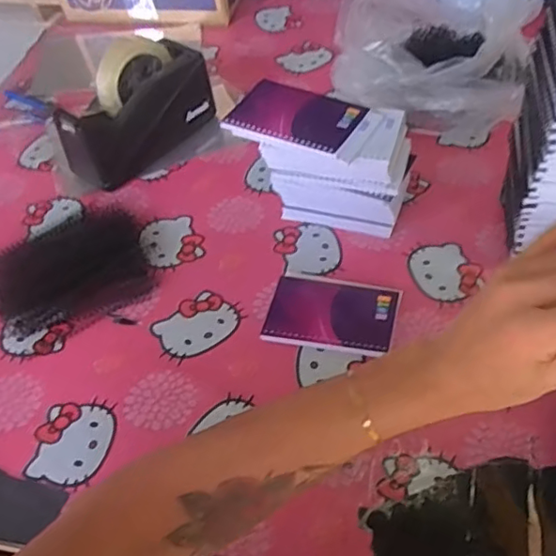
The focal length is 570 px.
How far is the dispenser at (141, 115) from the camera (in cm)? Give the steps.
Endpoints: (67, 167), (207, 69)
Actual size ≈ 21.1 cm
Apparent size = √((207 − 67)² + (167 − 69)²) = 171 px
Distance from the camera = focal length × actual size ÷ apparent size = 570 × 21.1 ÷ 171 = 70.3 cm
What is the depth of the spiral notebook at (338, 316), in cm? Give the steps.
Endpoints: (269, 306), (394, 325)
Actual size ≈ 12.9 cm
Apparent size = √((394 − 269)² + (325 − 306)²) = 126 px
Distance from the camera = focal length × actual size ÷ apparent size = 570 × 12.9 ÷ 126 = 58.4 cm
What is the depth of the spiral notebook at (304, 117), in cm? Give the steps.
Endpoints: (222, 123), (369, 109)
Actual size ≈ 14.5 cm
Apparent size = √((369 − 222)² + (123 − 109)²) = 148 px
Distance from the camera = focal length × actual size ÷ apparent size = 570 × 14.5 ÷ 148 = 55.8 cm
